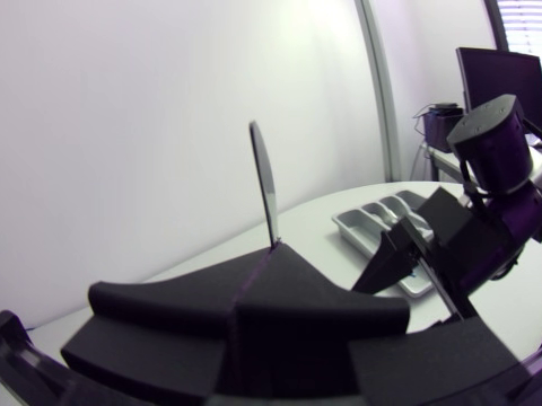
Q1. Along the viewing direction, how far away is the spot at pixel (290, 59)? Roughly is fine.
A1. Depth: 87 centimeters.

Q2. Depth estimate for the spot at pixel (482, 150), please. Roughly is fine.
A2. That's 13 centimeters.

Q3. How far from the camera would you say the spot at pixel (357, 244) is? Roughly is fine.
A3. It's 59 centimeters away.

Q4. The spot at pixel (315, 65) nearer to the lens than the grey compartmented drawer organizer @ (374, 221)? Return a boolean.
A4. false

Q5. Which of the two, the spot at pixel (177, 49) or the spot at pixel (427, 35), is further from the camera?
A5. The more distant is the spot at pixel (427, 35).

